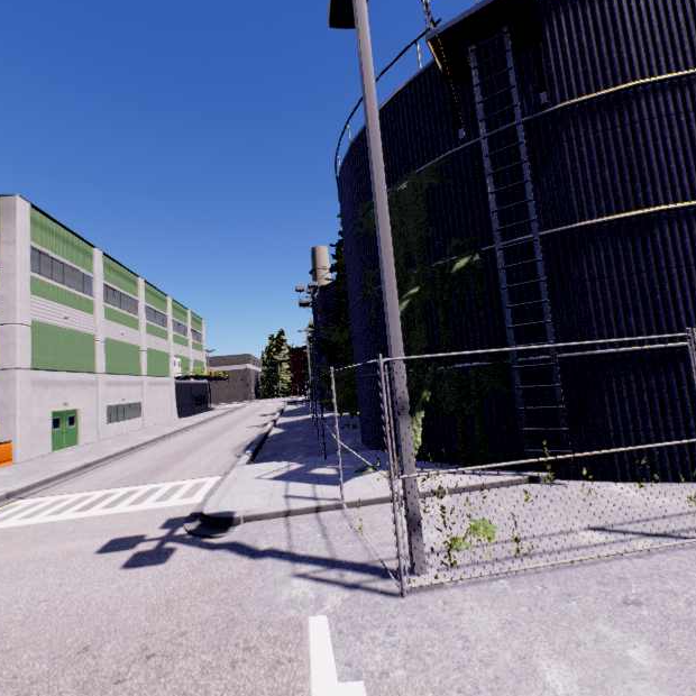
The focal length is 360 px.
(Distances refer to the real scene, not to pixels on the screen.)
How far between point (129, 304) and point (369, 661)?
124ft

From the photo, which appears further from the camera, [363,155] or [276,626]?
[363,155]

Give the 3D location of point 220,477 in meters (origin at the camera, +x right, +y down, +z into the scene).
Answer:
(-4.43, 4.50, 12.50)

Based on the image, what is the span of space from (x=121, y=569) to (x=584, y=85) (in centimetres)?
1451

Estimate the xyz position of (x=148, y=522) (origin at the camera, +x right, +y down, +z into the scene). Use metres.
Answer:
(-4.79, 4.19, 8.63)

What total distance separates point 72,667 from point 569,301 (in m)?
10.8

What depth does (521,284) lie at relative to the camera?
8.98 meters

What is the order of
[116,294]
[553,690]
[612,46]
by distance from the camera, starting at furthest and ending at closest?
1. [116,294]
2. [612,46]
3. [553,690]

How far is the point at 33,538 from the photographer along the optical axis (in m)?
8.26

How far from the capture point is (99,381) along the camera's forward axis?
27.4m

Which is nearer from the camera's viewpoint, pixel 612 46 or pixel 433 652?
pixel 433 652

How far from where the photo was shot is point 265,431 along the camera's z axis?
72.2 feet

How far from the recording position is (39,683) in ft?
12.8

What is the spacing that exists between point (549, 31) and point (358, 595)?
13.2 meters

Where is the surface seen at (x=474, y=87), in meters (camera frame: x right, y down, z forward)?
(3.41, -7.05, 9.67)

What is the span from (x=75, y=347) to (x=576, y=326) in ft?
97.2

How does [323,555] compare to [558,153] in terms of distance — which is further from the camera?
[558,153]

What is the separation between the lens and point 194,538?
7.45 metres

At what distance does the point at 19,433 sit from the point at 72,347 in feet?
23.9

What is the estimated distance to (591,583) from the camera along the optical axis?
4.64 meters

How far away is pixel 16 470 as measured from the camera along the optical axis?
17482 mm

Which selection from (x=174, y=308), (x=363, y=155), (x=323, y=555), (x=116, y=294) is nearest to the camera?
(x=323, y=555)

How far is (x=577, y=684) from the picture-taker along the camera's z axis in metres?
3.27
